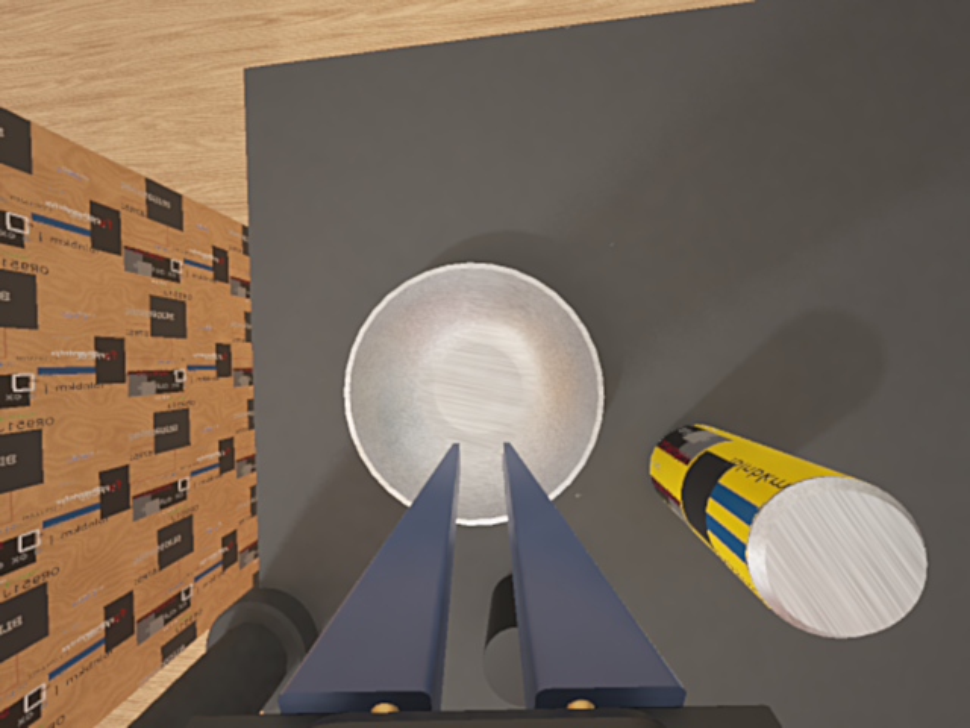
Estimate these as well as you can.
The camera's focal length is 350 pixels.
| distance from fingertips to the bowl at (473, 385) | 11.2 centimetres |
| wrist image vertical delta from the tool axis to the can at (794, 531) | down 1.5 centimetres |
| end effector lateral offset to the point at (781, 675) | right 21.9 centimetres |
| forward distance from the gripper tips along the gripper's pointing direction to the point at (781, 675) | 2.4 centimetres |
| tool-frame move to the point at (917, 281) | right 30.4 centimetres, up 7.2 centimetres, forward 10.1 centimetres |
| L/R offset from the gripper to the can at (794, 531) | right 12.6 centimetres |
